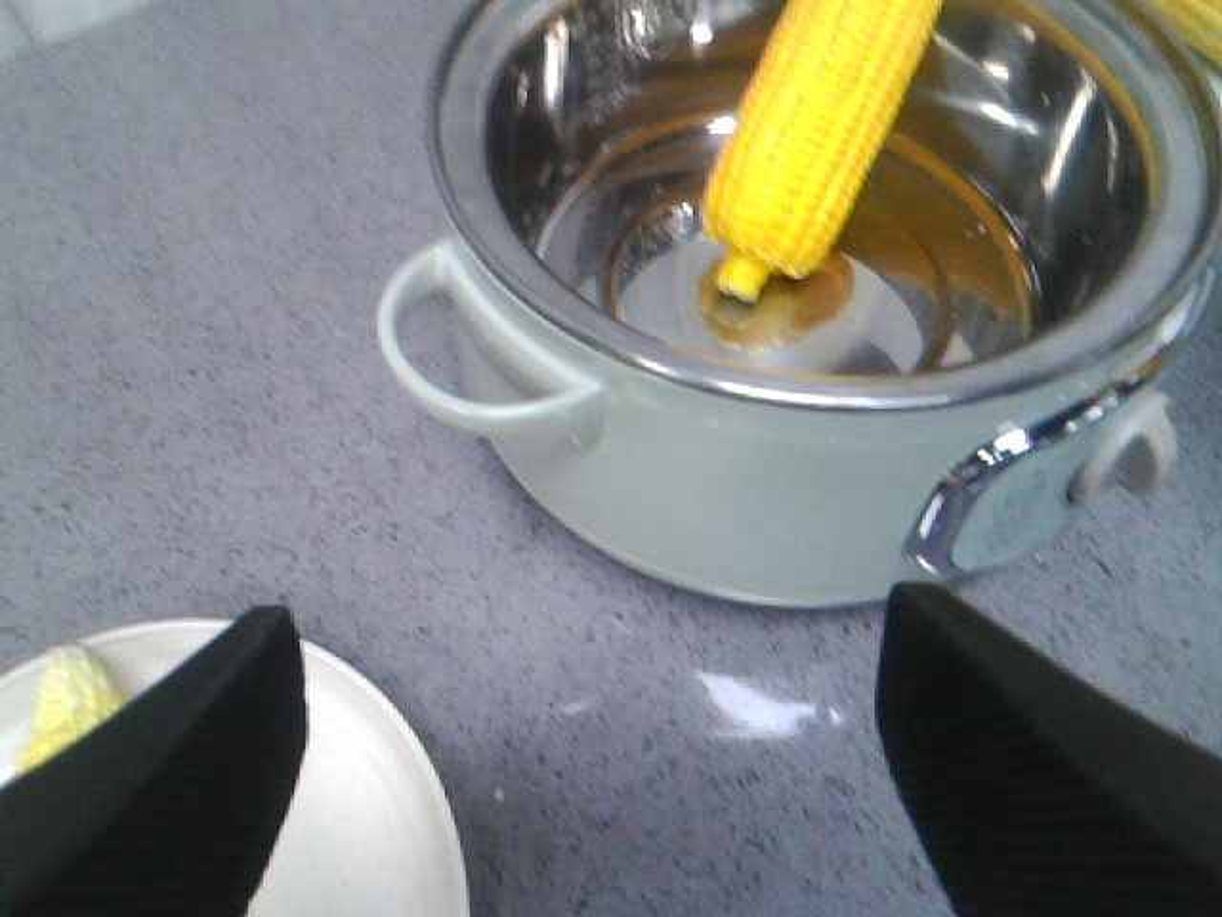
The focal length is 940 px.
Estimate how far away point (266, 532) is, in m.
0.349
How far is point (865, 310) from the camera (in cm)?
37.0
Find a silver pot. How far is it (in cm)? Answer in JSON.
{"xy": [766, 518], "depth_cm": 27.0}
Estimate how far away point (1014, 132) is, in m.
0.343
